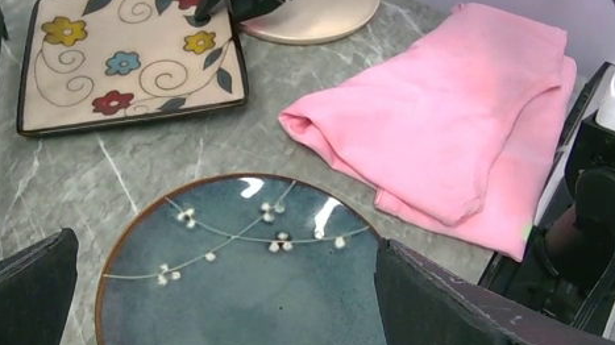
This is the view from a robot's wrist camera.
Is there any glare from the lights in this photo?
Yes, there are bright white reflections near the rim of the round plate.
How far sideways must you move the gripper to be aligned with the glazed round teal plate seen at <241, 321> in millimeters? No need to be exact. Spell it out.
two millimetres to the right
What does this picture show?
A gray marbled surface holds a round teal plate with a branch design, a folded pink cloth, a squarish plate painted with flowers and part of a pale round dish, with dark gripper fingers at the lower edges.
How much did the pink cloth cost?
The photo doesn't show what the cloth cost, so I can't tell.
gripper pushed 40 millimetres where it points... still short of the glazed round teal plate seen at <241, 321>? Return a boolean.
true
